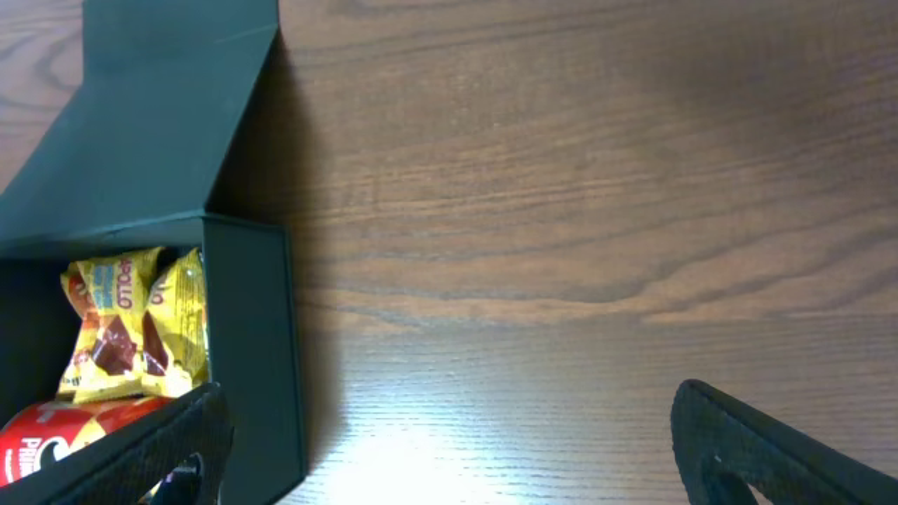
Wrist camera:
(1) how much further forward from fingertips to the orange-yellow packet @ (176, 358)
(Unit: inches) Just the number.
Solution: 6.9
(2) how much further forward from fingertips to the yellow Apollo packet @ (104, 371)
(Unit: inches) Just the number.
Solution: 7.1
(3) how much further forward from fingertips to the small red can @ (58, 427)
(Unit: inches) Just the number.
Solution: 5.8
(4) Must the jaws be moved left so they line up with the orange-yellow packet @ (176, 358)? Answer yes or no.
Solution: Yes
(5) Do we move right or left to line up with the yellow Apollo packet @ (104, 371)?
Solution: left
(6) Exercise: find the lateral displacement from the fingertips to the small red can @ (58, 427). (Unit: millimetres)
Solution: left 255
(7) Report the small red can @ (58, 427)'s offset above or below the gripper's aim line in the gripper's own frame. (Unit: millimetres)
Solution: down 157
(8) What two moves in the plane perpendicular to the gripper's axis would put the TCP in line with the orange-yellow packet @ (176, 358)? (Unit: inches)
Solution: left 7.2, down 4.9
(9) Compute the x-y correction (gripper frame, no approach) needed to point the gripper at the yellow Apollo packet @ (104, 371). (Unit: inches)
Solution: left 9.5, down 5.4
